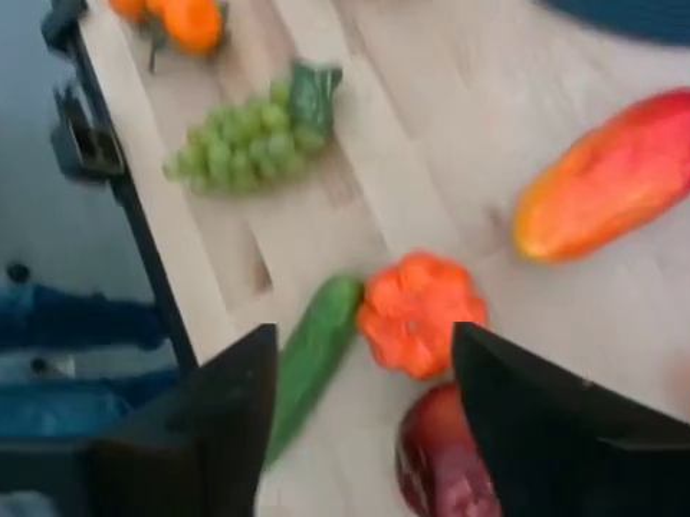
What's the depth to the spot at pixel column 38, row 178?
156.9 cm
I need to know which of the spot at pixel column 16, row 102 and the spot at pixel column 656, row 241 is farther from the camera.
The spot at pixel column 16, row 102
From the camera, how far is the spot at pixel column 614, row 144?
24.0 cm
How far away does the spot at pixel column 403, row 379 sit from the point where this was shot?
32.2 cm
